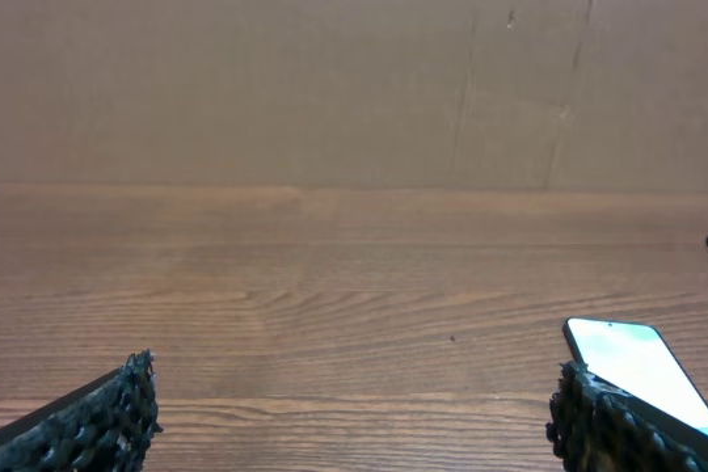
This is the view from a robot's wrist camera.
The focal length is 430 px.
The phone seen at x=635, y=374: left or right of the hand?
Right
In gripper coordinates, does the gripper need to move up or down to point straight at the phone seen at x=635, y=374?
Down
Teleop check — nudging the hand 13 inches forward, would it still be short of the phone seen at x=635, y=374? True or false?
False
